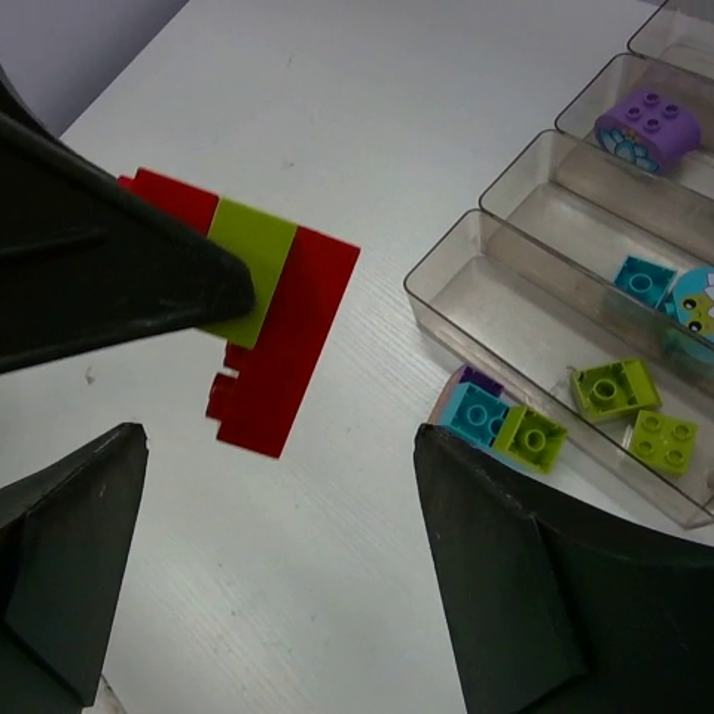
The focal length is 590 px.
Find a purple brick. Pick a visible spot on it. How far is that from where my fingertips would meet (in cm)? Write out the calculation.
Where the fingertips would meet: pixel (277, 436), depth ~ 14.9 cm
Purple brick: pixel (647, 130), depth ~ 40.5 cm
Forward = object depth - fingertip depth = 40.5 - 14.9 = 25.6 cm
Right of the fingertips ~ 25.9 cm
Down from the fingertips ~ -17.8 cm
Total distance = sqrt(forward**2 + right**2 + down**2) = sqrt(25.6**2 + 25.9**2 + (-17.8)**2) = 40.5 cm
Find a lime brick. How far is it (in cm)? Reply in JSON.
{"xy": [258, 237], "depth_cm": 14.0}
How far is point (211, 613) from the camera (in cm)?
42.9
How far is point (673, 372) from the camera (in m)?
0.38
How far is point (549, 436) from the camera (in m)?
0.37
